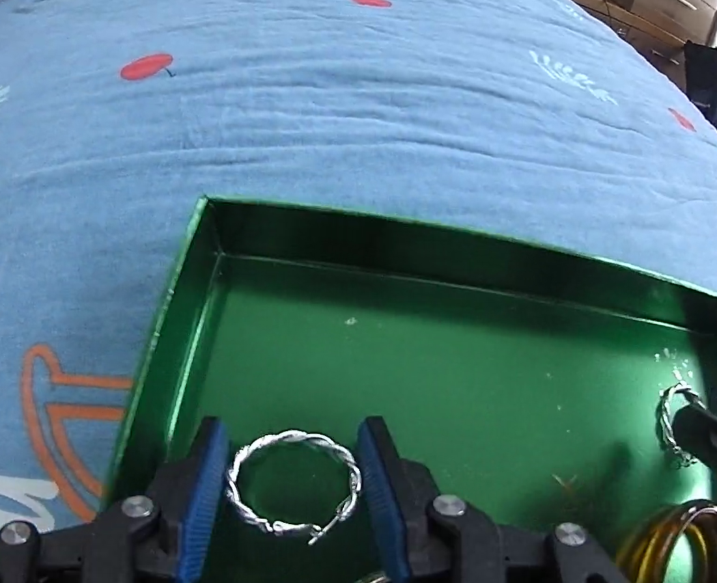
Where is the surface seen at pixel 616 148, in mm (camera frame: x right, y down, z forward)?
(212, -115, 278)

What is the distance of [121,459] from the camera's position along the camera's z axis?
9.3 centimetres

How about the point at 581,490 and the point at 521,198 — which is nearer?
the point at 581,490

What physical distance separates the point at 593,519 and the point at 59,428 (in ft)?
0.681

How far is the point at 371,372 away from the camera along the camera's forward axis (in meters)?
0.149

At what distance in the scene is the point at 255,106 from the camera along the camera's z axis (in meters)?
0.234

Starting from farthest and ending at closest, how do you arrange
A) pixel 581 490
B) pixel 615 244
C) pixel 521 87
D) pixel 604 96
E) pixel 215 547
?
pixel 604 96 → pixel 521 87 → pixel 615 244 → pixel 581 490 → pixel 215 547

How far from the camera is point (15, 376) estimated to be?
4.99 inches

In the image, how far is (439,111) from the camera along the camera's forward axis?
0.255m

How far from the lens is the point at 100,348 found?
14.0 cm

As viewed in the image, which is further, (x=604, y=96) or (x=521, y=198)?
(x=604, y=96)

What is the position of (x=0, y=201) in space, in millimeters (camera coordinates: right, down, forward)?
(-206, -58, 176)

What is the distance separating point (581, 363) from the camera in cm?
16.2

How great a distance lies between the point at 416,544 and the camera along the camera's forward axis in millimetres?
70

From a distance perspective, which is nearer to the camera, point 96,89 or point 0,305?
point 0,305

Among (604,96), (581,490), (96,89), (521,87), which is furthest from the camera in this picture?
(604,96)

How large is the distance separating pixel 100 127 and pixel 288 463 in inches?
9.04

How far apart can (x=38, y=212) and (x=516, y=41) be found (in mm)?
451

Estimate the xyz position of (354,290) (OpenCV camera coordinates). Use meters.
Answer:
(-0.001, 0.000, 0.165)

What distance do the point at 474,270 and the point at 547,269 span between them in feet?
0.102

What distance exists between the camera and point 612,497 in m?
0.132

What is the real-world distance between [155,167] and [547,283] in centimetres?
19.8

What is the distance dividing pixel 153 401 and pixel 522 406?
0.131 m
